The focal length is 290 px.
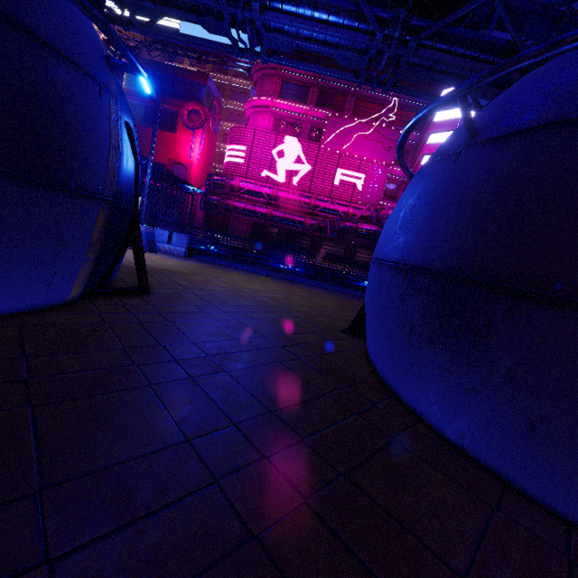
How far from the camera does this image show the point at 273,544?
1.65 meters

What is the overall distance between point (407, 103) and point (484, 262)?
4441cm

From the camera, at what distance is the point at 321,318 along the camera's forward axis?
7410 mm

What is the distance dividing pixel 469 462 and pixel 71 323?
4.90 m

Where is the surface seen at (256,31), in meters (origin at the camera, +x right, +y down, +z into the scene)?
(-1.16, -9.05, 10.15)

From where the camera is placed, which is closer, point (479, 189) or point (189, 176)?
point (479, 189)

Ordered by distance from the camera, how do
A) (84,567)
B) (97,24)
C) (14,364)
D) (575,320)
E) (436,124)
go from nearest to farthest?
(84,567) → (575,320) → (14,364) → (97,24) → (436,124)

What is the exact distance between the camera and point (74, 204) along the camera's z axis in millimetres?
3730

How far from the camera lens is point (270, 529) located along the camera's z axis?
1.73 m

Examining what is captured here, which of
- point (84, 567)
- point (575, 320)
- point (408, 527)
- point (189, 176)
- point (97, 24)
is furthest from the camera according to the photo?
point (189, 176)

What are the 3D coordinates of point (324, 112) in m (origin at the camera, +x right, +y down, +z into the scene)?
(4.64, -22.95, 37.56)

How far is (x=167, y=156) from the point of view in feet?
153

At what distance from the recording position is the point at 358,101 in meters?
38.5

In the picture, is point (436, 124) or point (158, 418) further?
point (436, 124)

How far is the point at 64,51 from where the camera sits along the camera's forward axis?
3.46 m

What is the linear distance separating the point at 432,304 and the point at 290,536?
2.46m

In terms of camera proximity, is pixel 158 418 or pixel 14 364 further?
pixel 14 364

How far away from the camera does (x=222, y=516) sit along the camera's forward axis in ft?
5.71

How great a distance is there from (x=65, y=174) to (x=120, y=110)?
5.94 ft

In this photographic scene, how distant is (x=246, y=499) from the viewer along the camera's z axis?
6.17ft

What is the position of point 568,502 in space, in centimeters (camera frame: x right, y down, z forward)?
(220, 168, 227)

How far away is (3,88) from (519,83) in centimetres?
575

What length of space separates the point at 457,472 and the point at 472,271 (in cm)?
185
